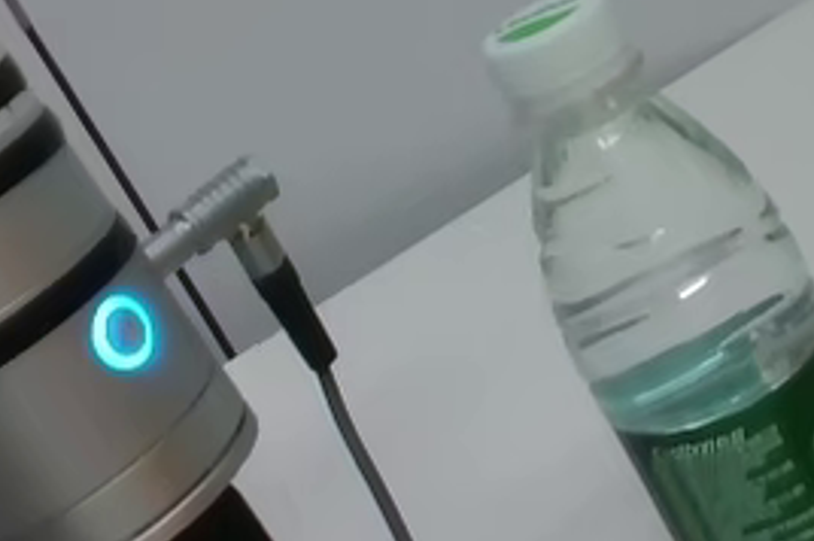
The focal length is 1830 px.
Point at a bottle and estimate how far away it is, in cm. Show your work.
Pixel: (687, 305)
Edge pixels: (593, 392), (813, 282)
Apparent size = √((813 − 593)² + (392 − 282)²) = 246 px
Physical size ≈ 5.8 cm
Depth = focal length × physical size / apparent size = 1830 × 5.8 / 246 = 43.1 cm
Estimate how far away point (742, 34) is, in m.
0.916
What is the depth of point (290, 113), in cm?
85.6
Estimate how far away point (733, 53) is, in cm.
89.9
